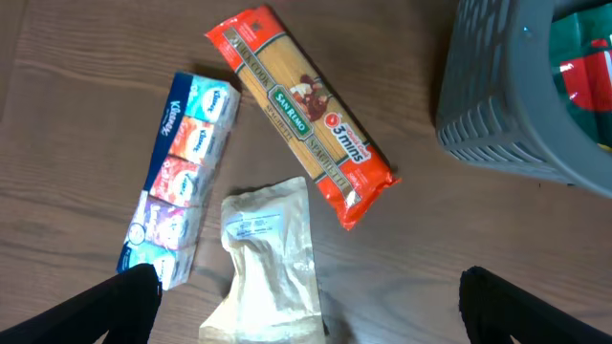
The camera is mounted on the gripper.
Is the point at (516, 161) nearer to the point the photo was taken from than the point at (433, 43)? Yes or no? Yes.
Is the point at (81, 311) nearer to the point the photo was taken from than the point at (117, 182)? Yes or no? Yes.
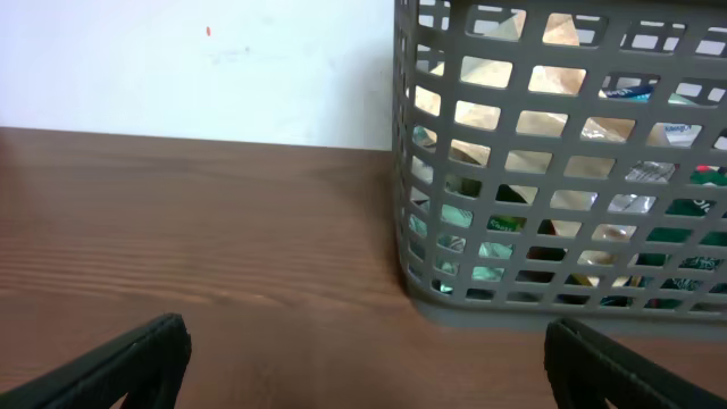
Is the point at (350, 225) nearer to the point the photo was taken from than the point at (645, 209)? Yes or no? No.
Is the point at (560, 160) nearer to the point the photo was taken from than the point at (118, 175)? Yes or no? Yes.
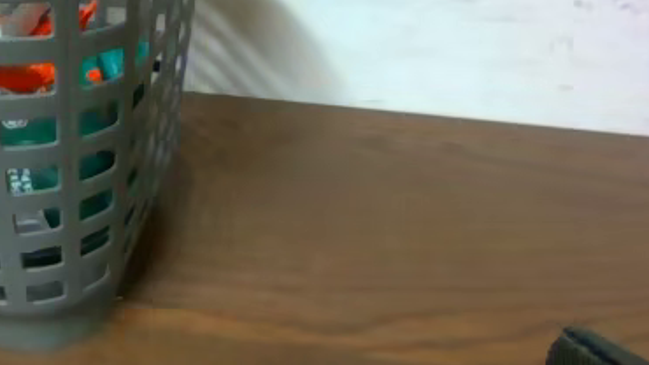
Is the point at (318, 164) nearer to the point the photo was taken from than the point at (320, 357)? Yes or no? No.
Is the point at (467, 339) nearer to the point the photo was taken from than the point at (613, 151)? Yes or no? Yes.
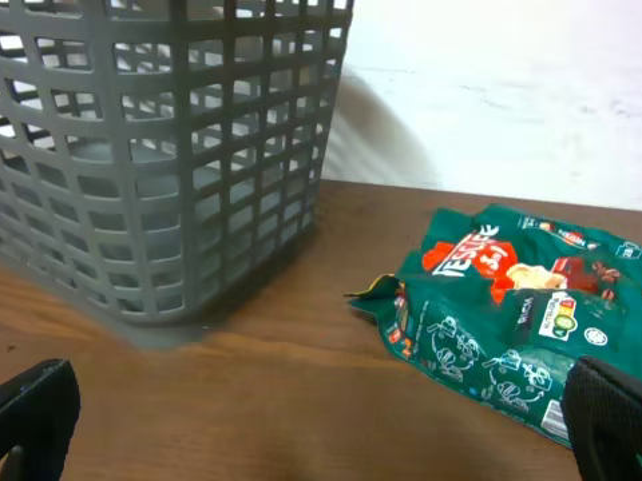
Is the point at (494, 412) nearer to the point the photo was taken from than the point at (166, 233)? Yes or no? No.
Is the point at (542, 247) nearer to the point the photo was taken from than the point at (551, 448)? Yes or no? No.
